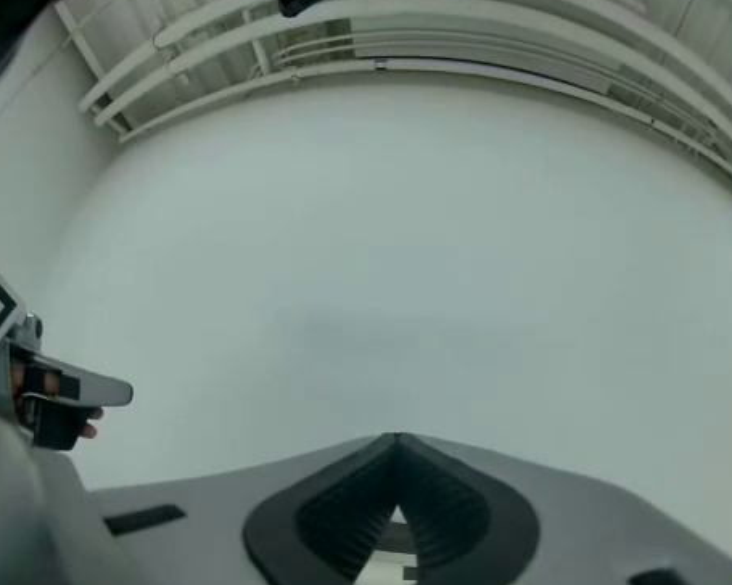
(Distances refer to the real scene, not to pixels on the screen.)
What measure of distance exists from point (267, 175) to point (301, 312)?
50.3cm

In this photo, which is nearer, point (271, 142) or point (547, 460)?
point (547, 460)

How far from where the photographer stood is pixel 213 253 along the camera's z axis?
591mm

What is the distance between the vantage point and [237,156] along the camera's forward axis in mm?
821

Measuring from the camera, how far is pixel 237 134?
0.93m

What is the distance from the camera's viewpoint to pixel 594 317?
36.7 cm

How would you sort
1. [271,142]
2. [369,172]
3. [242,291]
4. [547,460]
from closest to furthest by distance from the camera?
1. [547,460]
2. [242,291]
3. [369,172]
4. [271,142]

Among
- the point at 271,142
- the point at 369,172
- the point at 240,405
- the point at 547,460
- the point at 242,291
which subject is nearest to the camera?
the point at 547,460

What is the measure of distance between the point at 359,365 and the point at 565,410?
1.221 feet

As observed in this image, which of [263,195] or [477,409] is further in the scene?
[263,195]

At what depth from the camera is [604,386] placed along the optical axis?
0.999ft

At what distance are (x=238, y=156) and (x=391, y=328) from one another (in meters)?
0.87

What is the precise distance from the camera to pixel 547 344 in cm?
36.2

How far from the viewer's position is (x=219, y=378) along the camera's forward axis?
0.43 m

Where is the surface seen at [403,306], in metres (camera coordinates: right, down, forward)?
(0.067, 0.025, 0.438)

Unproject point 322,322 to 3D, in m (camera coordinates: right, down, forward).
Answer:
(-0.081, 0.055, 0.448)

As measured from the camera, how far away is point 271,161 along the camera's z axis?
75.0 cm

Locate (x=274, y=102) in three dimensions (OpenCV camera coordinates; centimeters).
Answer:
(-46.9, -94.6, 103.0)

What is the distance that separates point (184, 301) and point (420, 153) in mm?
741

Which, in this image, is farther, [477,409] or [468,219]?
[468,219]

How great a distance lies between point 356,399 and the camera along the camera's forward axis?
14.71 inches

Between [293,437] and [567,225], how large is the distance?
74.9 centimetres

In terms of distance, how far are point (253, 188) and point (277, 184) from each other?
8.2cm
